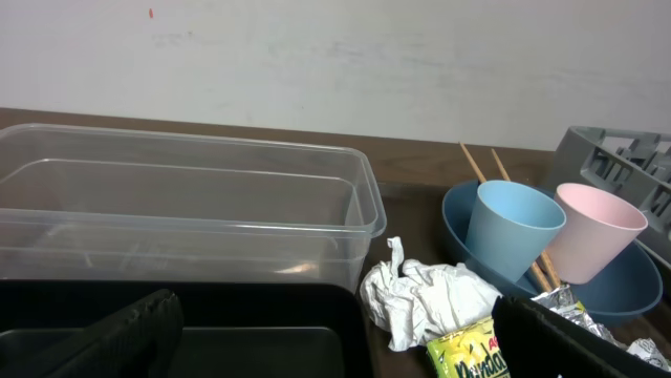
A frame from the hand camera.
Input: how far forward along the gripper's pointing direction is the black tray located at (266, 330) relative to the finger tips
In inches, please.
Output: Roughly 4.7 inches.
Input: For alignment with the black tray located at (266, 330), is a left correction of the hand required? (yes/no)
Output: Yes.
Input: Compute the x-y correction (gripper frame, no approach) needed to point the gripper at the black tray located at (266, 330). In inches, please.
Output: Left: 2.2 inches, down: 5.7 inches.
